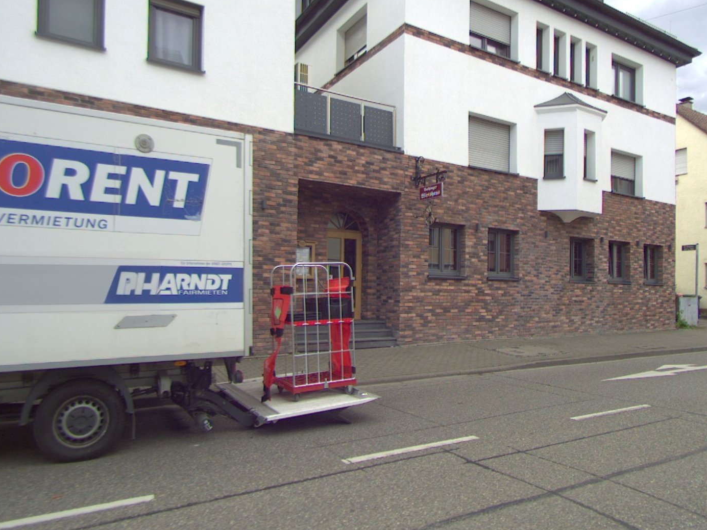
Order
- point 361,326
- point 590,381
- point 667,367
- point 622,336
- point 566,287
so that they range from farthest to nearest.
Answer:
point 566,287 > point 622,336 > point 361,326 > point 667,367 > point 590,381

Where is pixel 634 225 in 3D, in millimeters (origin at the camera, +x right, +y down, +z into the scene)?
(9202, -1233, 16287)

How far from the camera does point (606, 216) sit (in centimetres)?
1555

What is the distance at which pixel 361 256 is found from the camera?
12.4m

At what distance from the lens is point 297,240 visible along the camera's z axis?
11238mm

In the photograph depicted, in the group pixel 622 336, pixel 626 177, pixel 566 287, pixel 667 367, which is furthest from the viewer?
pixel 626 177

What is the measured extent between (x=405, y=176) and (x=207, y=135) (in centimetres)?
727

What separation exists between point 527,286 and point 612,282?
3.83m

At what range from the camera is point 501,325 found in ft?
43.4

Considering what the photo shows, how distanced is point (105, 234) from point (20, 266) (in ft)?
2.21

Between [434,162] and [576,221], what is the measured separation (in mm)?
5512

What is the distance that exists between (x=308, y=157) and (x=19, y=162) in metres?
6.60

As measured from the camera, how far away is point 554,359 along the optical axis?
10.4 meters

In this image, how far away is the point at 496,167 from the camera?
1312cm

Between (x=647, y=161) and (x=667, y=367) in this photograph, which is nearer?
(x=667, y=367)

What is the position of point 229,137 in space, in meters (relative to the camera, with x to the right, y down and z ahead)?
(-1.22, -1.20, 5.03)

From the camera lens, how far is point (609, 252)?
1590 centimetres

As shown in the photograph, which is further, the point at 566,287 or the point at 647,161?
the point at 647,161

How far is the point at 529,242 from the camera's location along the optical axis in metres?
13.8

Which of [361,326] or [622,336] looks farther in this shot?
[622,336]

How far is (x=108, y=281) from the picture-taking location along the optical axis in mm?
4452

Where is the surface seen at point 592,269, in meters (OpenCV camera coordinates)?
(7.30, 0.13, 15.15)

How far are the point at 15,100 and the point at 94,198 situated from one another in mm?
919
